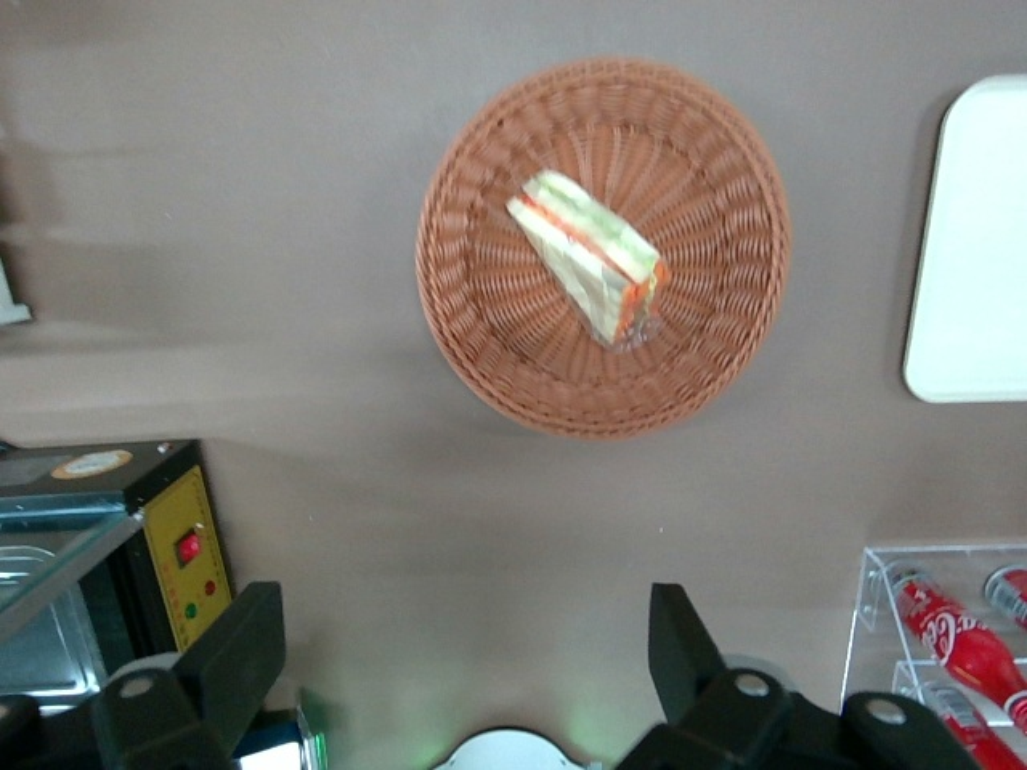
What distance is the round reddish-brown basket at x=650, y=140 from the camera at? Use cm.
50.3 cm
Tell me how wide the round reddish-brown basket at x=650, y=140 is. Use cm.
29.2 cm
